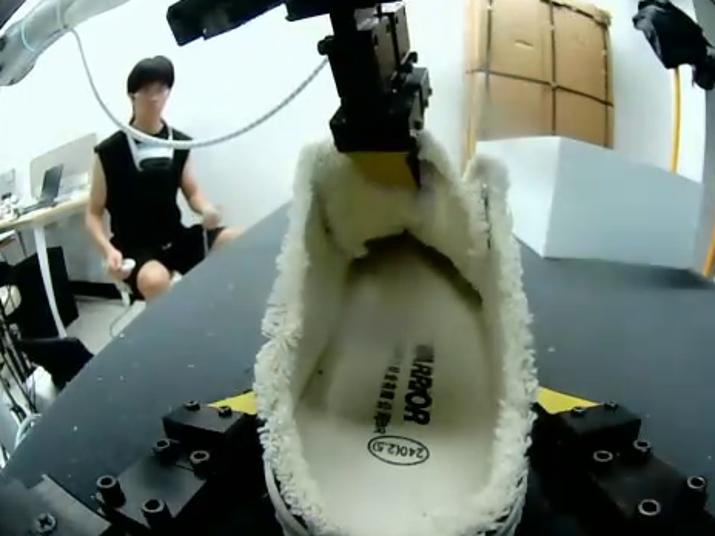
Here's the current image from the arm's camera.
Comparing how far the spot at (218, 62) and the spot at (651, 144) are from the camera, the nearer is the spot at (651, 144).
Between the spot at (683, 271) and the spot at (486, 191), the one more in the foreground is the spot at (486, 191).
Seen from the camera, of the spot at (583, 94) and the spot at (345, 199) the further one is the spot at (583, 94).
Measured from the camera, the spot at (196, 65) is 134.3 cm away.
The straight-line distance between the spot at (218, 62) and the spot at (345, 199) is 175.5 cm.
In the real scene, the spot at (583, 94) and the spot at (651, 144) are separated by 42.0 cm, point to point.
